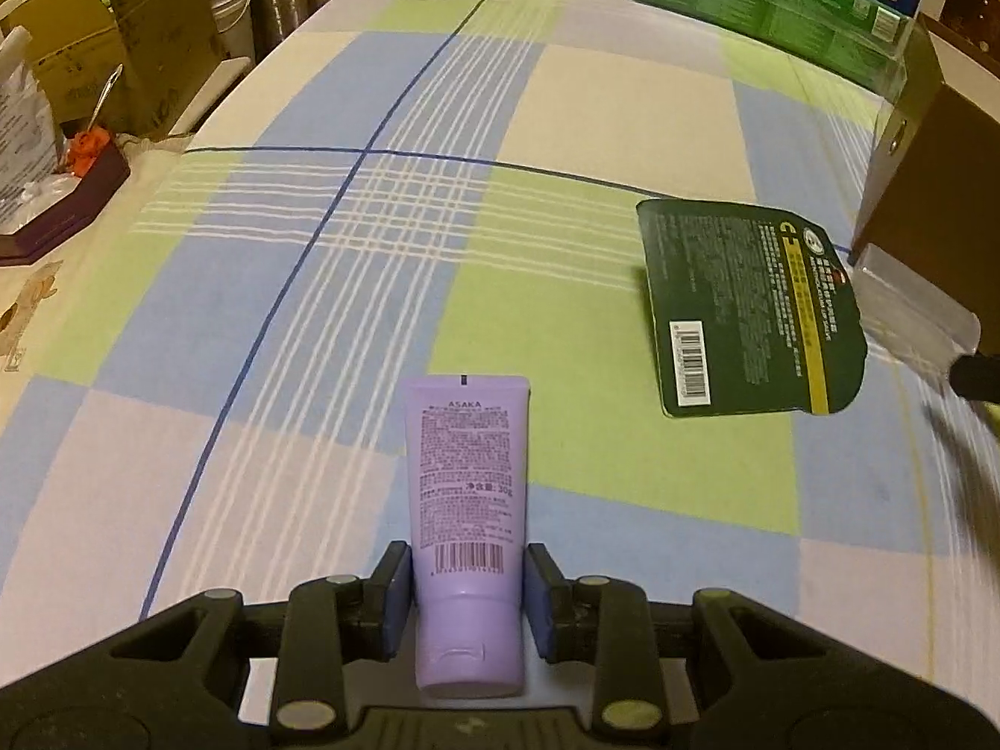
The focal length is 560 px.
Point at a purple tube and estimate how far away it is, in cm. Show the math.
Location: (467, 514)
Opposite edges: (411, 537), (526, 537)
Size in pixels = 526 - 411 = 115 px
Physical size: about 2.9 cm
Distance from the camera = focal length * physical size / size in pixels = 560 * 2.9 / 115 = 14.1 cm
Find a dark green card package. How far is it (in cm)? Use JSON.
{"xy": [749, 309], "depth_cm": 19.7}
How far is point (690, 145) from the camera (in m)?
0.280
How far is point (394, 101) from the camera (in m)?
0.299
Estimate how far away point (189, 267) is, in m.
0.235
